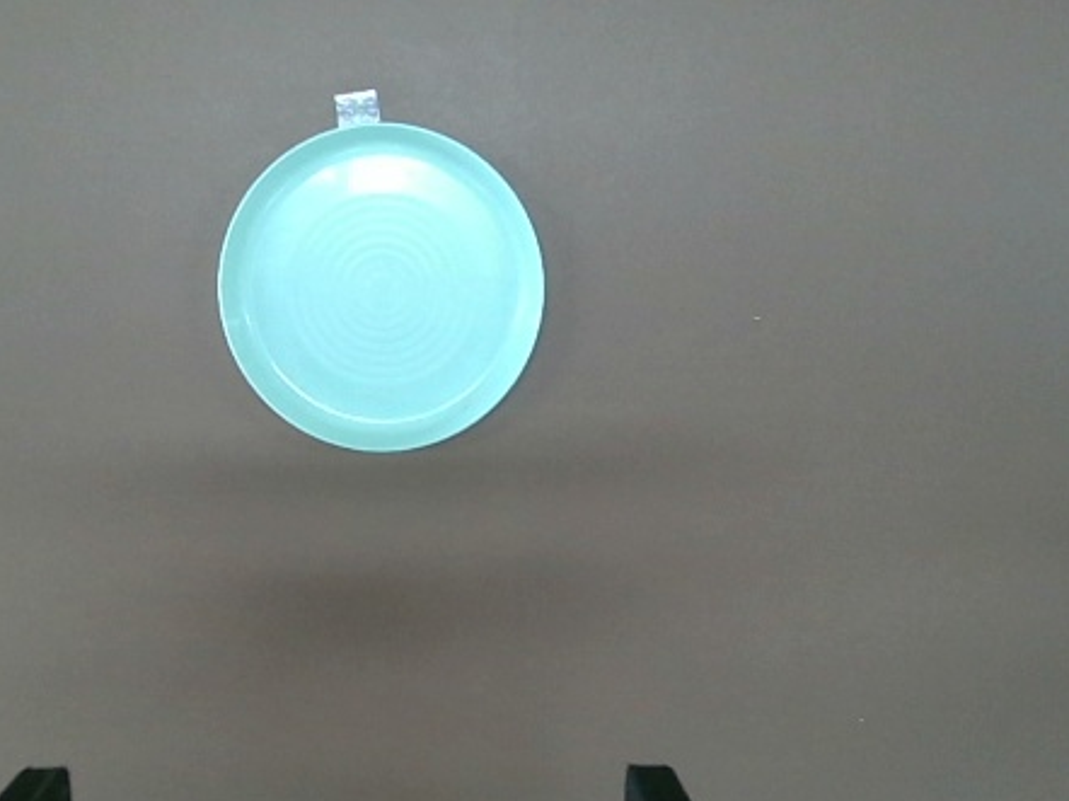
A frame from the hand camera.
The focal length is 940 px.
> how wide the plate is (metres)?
About 0.186 m across.
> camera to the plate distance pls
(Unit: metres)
The camera is 0.545 m from the plate.
